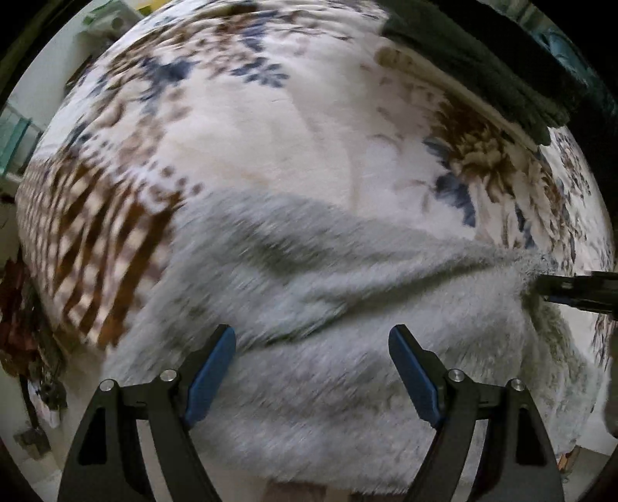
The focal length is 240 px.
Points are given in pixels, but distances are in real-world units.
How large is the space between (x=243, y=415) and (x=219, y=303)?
0.08m

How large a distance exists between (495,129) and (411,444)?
12.63 inches

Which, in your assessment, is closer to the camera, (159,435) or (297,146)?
(159,435)

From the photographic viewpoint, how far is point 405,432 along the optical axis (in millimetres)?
128

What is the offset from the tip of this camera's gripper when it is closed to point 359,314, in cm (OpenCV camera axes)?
(3.0, -0.2, 1.4)

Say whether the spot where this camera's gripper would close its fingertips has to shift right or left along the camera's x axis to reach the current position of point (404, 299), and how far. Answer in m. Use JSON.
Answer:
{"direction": "right", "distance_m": 0.061}

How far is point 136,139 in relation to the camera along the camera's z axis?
0.598ft

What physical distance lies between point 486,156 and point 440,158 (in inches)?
2.47

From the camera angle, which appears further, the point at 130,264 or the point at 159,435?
the point at 130,264

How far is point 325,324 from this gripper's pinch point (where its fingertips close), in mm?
15

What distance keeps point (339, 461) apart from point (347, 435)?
1.01 inches

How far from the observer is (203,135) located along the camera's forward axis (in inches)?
7.20

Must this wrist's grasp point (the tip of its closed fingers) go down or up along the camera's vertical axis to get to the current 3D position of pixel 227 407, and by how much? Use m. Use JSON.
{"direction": "down", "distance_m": 0.064}

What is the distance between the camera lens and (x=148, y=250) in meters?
0.16

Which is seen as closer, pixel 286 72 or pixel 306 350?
pixel 306 350

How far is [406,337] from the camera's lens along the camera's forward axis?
101 millimetres

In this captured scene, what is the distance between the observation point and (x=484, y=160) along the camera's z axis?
16.8cm

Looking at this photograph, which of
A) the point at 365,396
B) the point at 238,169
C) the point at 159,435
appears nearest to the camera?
the point at 159,435

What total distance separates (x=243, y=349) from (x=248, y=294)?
3.5cm

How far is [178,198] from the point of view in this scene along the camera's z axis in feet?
0.56

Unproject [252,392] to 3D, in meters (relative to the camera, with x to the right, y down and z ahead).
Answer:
(-0.039, 0.085, 0.133)

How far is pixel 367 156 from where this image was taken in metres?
0.18

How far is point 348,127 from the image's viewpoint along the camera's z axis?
186mm

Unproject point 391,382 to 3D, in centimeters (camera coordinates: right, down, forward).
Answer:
(5.3, 8.0, 13.6)

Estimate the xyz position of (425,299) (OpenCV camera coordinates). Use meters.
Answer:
(0.078, 0.026, 0.148)

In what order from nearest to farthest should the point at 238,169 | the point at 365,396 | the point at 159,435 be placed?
the point at 159,435
the point at 365,396
the point at 238,169

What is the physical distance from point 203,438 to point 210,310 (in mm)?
103
